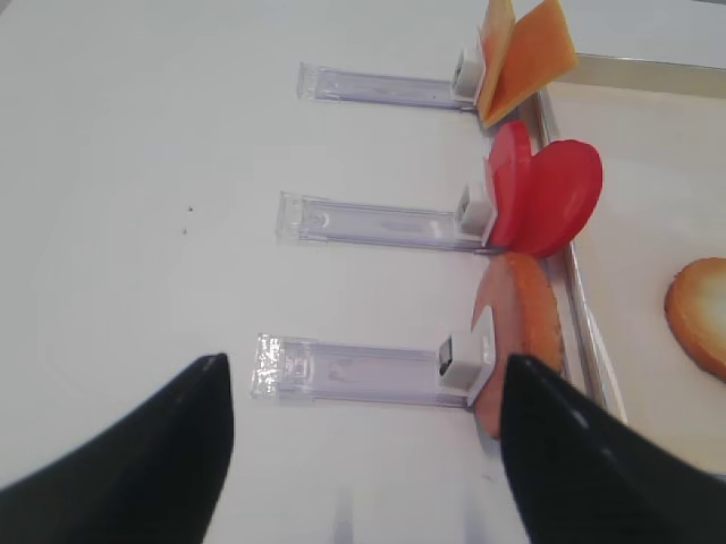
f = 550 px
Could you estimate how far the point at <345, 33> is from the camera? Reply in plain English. Looking through the camera, the point at <345, 33> is about 20.8 inches away.
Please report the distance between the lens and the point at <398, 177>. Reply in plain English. The distance between the camera and the point at <398, 177> comes out to 16.9 inches.
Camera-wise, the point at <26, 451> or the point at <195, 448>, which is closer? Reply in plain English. Of the point at <26, 451> and the point at <195, 448>, the camera is closer to the point at <195, 448>.
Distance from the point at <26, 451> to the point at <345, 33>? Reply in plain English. The actual distance between the point at <345, 33> and the point at <26, 451> is close to 16.5 inches.
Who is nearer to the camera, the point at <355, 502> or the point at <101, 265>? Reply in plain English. Weighing the point at <355, 502> against the point at <101, 265> for camera distance, the nearer is the point at <355, 502>.
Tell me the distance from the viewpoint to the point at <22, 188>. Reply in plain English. The point at <22, 188> is at a depth of 15.5 inches.
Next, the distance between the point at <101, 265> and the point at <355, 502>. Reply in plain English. The point at <355, 502> lies at a distance from the point at <101, 265> of about 8.5 inches.
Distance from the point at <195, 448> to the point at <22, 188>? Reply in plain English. A string stretched from the point at <22, 188> to the point at <195, 448> would measure 14.7 inches.
